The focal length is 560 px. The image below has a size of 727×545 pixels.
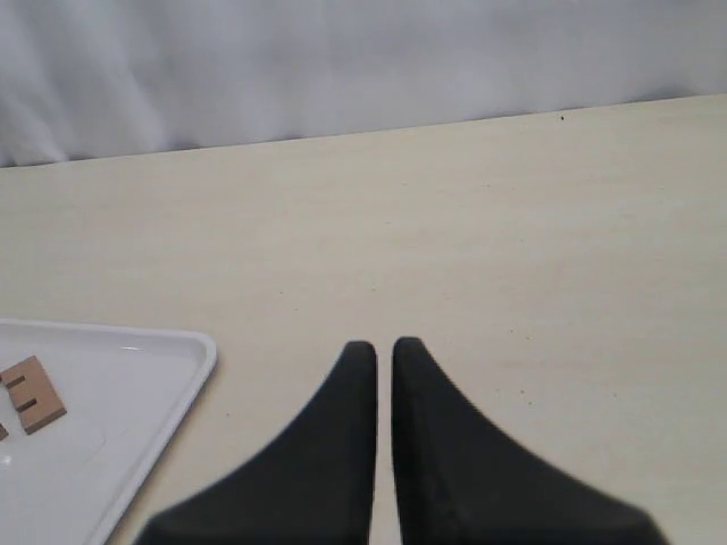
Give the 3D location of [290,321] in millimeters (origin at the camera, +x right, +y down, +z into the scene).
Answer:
(-54, 54, 421)

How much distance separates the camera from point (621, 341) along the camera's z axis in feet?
1.176

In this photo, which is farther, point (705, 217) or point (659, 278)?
point (705, 217)

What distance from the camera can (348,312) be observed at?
0.420m

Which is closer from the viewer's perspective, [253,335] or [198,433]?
[198,433]

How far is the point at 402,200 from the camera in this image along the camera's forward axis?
0.545 metres

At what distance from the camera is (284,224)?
21.30 inches

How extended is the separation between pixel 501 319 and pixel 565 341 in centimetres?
4.4

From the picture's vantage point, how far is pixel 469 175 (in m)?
0.567

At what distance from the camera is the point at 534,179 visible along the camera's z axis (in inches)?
21.32

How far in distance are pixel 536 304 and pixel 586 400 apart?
3.39 inches

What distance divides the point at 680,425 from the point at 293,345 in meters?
0.241

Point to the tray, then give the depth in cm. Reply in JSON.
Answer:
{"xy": [136, 409], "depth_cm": 37.3}

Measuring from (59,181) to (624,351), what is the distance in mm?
666

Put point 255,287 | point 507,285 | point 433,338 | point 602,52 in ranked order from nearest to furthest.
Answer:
point 433,338 → point 507,285 → point 255,287 → point 602,52

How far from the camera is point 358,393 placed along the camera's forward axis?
0.298 feet

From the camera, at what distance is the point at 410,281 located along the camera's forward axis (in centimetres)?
43.9

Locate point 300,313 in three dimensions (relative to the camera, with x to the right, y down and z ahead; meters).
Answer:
(-0.047, 0.049, 0.427)
